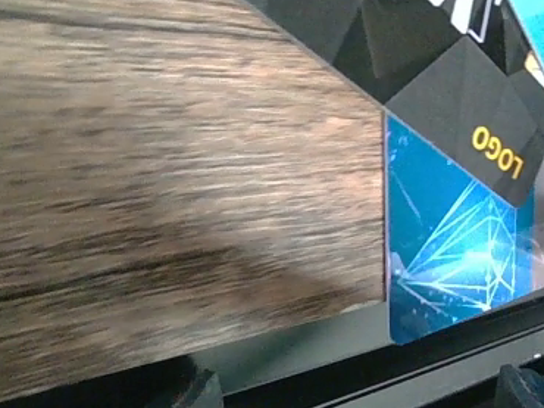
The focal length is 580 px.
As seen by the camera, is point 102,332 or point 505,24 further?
point 505,24

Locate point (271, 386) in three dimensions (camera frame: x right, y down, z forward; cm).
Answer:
(0.0, 3.2, 10.1)

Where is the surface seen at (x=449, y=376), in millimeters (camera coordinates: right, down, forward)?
(40, 39, 126)

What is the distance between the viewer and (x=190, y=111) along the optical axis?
0.07 metres

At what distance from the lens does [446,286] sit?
0.326 feet

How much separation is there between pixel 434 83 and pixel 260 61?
1.20 inches

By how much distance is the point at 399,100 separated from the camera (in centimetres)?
8.6

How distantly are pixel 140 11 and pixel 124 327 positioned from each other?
0.122 ft

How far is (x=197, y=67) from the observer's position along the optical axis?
2.79 inches

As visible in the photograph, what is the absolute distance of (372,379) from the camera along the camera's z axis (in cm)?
11.4

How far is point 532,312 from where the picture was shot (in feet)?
0.46

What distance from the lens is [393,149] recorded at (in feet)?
0.29

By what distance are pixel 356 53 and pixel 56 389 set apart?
2.26 inches

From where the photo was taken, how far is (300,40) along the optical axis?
76 mm

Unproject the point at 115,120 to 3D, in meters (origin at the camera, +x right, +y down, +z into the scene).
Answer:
(-0.017, -0.009, 0.068)

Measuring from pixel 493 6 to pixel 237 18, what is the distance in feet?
0.15

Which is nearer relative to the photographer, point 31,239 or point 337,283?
point 31,239

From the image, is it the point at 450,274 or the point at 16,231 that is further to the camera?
the point at 450,274

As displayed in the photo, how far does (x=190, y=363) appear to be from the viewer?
8.5 centimetres

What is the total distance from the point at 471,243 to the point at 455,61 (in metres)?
0.03
